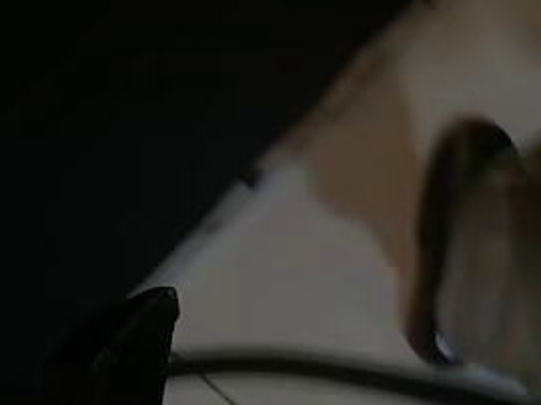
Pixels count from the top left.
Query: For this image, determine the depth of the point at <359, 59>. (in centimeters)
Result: About 60.5cm.
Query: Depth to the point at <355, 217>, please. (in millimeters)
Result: About 633mm.
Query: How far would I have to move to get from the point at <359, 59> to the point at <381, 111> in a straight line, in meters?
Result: About 0.043m.
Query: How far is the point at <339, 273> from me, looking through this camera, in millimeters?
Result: About 642mm.
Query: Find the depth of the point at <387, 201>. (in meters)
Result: About 0.628m.
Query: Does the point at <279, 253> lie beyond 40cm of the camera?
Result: Yes.
